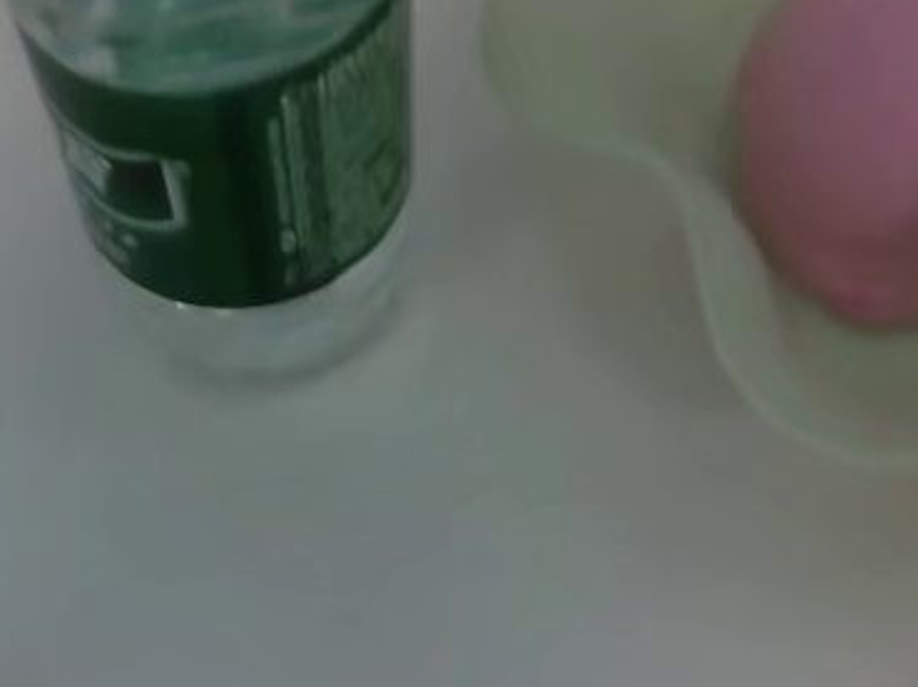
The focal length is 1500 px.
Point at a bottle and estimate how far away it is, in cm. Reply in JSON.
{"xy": [222, 88], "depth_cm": 20.9}
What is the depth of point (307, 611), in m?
0.263
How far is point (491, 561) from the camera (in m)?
0.264
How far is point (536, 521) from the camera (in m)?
0.266
